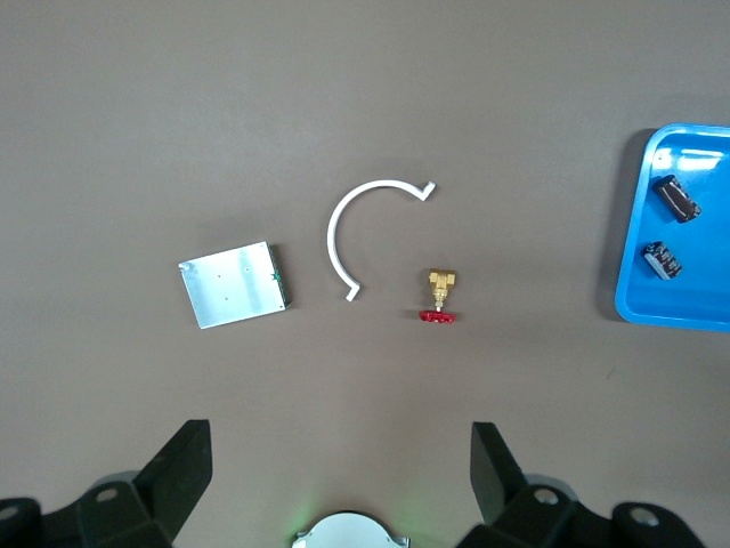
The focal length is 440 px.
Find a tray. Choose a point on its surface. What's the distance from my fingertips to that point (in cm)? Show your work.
Where the fingertips would meet: at (340, 446), depth ≈ 16.4 cm
Tray: at (690, 153), depth ≈ 58.5 cm
Ahead = object depth - fingertip depth = 58.5 - 16.4 = 42.1 cm
Right of the fingertips ≈ 44.0 cm
Down from the fingertips ≈ -22.9 cm
Straight-line distance = sqrt(ahead^2 + right^2 + down^2) = sqrt(42.1^2 + 44.0^2 + (-22.9)^2) = 65.1 cm
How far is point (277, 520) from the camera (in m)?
0.732
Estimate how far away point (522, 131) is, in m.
0.592
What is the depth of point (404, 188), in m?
0.600
